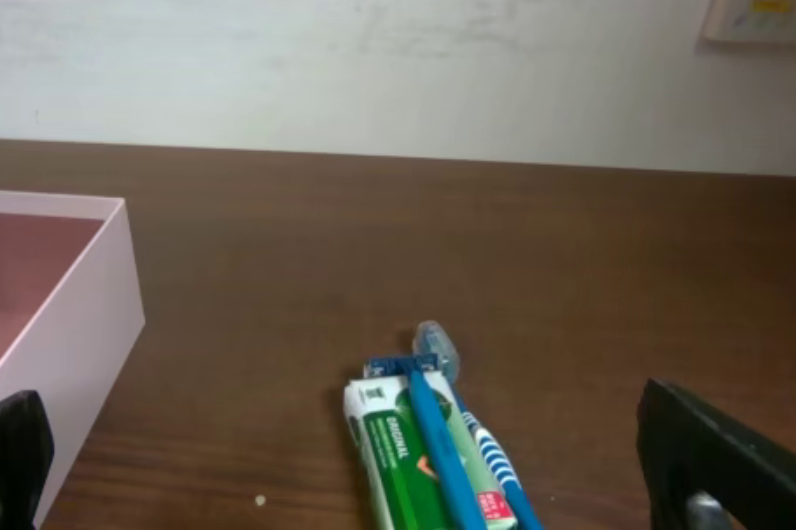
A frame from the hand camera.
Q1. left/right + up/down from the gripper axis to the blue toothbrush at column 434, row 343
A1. 6.4 cm right; 13.3 cm down

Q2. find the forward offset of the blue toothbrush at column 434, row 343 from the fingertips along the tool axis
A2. About 19.6 cm

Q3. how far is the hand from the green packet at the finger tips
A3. About 17.2 cm

